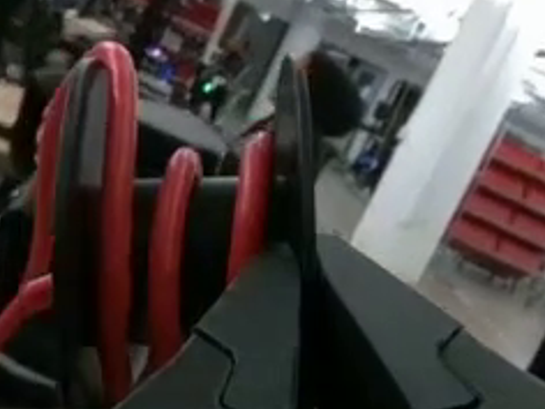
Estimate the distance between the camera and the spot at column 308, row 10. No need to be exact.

17 feet

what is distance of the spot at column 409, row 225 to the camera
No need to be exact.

16 feet

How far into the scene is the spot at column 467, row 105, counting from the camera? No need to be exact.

16 feet

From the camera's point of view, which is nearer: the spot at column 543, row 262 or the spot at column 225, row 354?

The spot at column 225, row 354

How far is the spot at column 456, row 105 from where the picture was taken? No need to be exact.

16 feet

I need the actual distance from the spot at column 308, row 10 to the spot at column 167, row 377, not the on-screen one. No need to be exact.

17 feet

